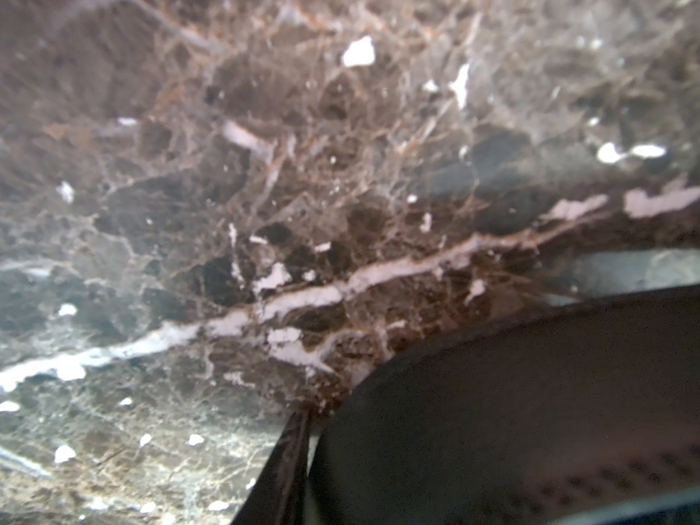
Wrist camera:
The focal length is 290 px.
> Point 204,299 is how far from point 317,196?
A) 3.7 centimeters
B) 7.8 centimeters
A
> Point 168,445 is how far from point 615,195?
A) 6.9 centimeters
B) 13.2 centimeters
B
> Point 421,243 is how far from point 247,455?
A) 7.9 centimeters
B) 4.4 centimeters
A
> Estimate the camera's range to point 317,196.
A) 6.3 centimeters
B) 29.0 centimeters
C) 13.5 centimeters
A
